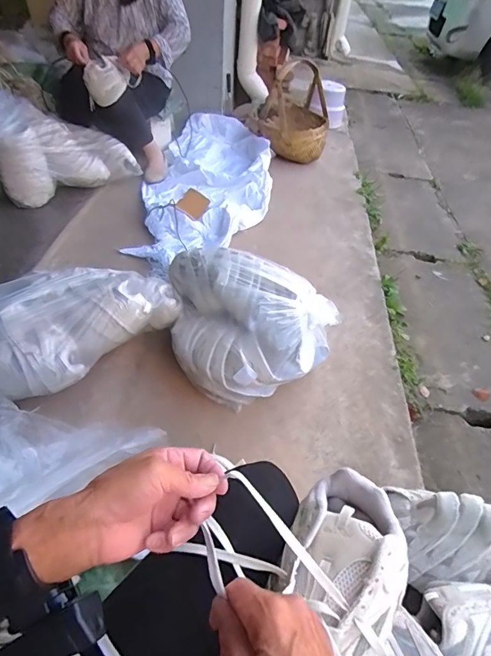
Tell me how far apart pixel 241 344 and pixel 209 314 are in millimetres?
113

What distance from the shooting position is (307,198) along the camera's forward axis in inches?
66.28

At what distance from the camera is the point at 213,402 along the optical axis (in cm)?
100.4

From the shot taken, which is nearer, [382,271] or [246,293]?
[246,293]

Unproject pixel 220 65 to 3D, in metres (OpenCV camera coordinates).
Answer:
(-0.116, -1.224, 1.922)

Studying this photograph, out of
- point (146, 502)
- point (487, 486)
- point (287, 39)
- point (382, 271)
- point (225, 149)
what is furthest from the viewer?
point (287, 39)

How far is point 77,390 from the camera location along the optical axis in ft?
3.233

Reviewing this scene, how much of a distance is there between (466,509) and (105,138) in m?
1.718

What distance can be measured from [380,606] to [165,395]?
735 millimetres

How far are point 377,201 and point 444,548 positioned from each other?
4.853 ft

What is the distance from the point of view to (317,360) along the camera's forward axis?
1.014 m

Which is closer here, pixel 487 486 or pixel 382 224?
pixel 487 486

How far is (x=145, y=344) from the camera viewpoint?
1039mm

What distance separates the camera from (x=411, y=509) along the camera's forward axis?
727 millimetres

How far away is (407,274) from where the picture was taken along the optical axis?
57.13 inches

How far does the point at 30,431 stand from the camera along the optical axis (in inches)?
30.64

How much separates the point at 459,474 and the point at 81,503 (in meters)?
0.900

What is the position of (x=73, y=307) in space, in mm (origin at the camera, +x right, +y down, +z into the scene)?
(-361, -43, 870)

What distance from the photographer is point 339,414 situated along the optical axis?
98.4cm

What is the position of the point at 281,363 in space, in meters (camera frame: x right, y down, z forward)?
(0.078, 0.076, 0.888)

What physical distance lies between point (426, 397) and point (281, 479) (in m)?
0.743

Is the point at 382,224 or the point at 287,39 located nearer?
the point at 382,224

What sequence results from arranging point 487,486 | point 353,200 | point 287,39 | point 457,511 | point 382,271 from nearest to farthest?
point 457,511, point 487,486, point 382,271, point 353,200, point 287,39
